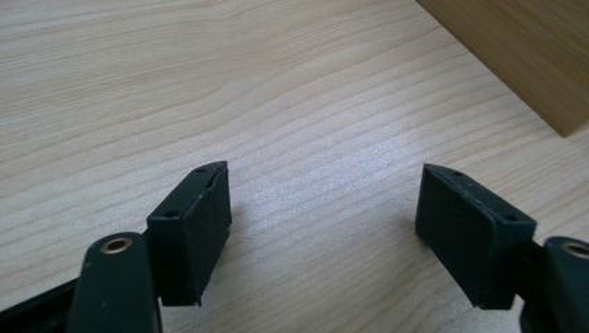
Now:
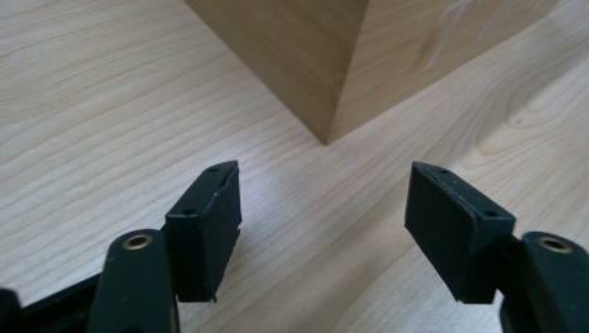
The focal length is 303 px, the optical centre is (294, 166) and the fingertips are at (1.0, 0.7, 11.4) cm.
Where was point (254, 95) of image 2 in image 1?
[473, 74]
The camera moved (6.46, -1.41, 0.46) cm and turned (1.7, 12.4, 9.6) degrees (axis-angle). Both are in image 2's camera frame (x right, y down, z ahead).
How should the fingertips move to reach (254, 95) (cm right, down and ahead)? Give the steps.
In image 1: (473, 74)
Lens distortion: small
With the camera's turn undone = (473, 74) rotated by (-1.7, -12.4, -9.6) degrees = (378, 71)
Parallax in x = 378 − 254 = 124 px
Pixels from centre = 378 − 294 = 84 px
Depth = (focal length × move right − pixels from centre × move ahead) / parallax = (303 × 6.46 − 84 × 0.46) / 124 = (1957.38 − 38.64) / 124 = 1918.74 / 124 = 15.5 cm
Right of the camera = (x − centre x) × depth / focal length = (254 − 294) × 15.5 / 303 = -2.0 cm
Down from the camera = (y − centre y) × depth / focal length = (95 − 166) × 15.5 / 303 = -3.6 cm
From the fingertips = (right, down, depth) − fingertips = (-2.0, -3.6, 15.5) − (1.0, 0.7, 11.4) = (-3.0, -4.3, 4.1) cm
If I closed now, would that point be between the fingertips? no
